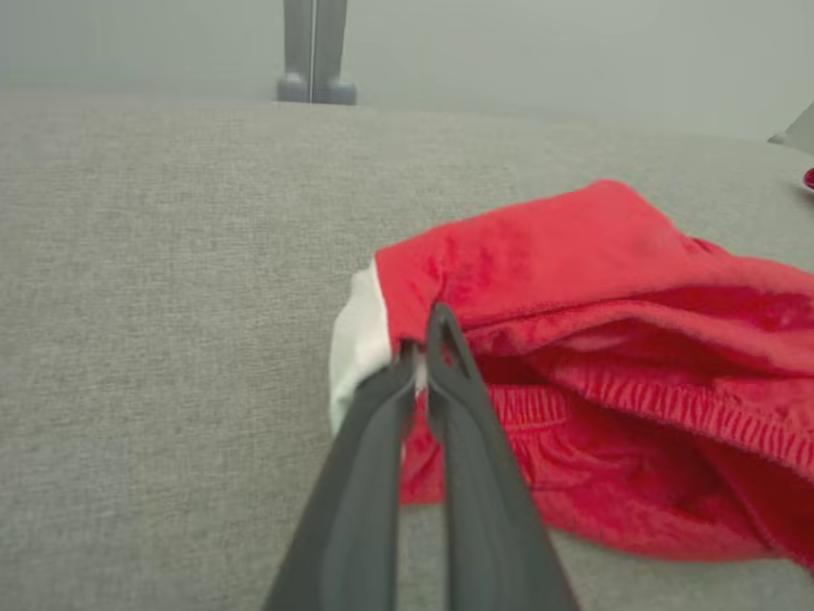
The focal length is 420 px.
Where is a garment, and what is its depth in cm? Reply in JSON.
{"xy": [748, 442], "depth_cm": 11.9}
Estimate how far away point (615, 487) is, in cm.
15.3
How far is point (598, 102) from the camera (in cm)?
68.8
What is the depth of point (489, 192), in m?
0.256
